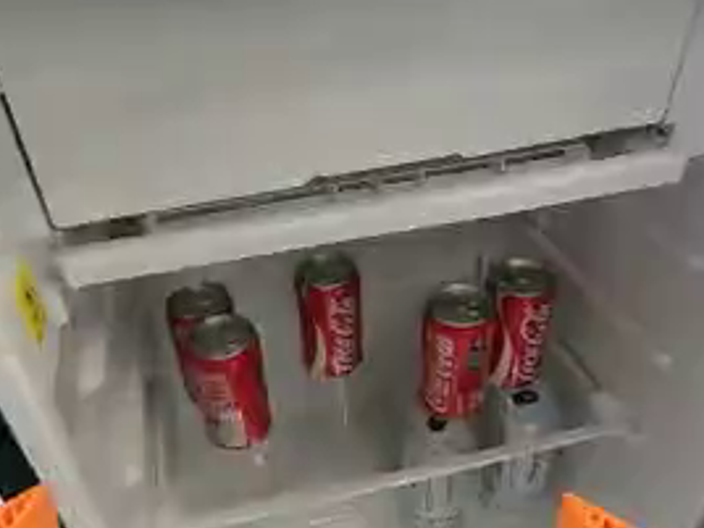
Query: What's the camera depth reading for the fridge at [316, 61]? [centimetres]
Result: Relative to the camera, the fridge at [316, 61] sits at a depth of 29.7 cm.
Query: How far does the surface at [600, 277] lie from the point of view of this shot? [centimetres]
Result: The camera depth at the surface at [600, 277] is 53.3 cm.
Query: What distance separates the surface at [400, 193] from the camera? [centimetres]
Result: The distance between the lens and the surface at [400, 193] is 34.2 cm.
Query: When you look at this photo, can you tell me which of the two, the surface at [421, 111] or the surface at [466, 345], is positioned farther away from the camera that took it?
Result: Comparing the surface at [466, 345] and the surface at [421, 111], the more distant object is the surface at [466, 345].
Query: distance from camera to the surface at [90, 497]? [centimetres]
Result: In camera coordinates, the surface at [90, 497] has a depth of 30.0 cm.
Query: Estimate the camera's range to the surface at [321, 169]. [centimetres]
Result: The distance between the camera and the surface at [321, 169] comes out to 32.3 cm.
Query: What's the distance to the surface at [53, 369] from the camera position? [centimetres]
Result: The camera sees the surface at [53, 369] at a depth of 28.9 cm.
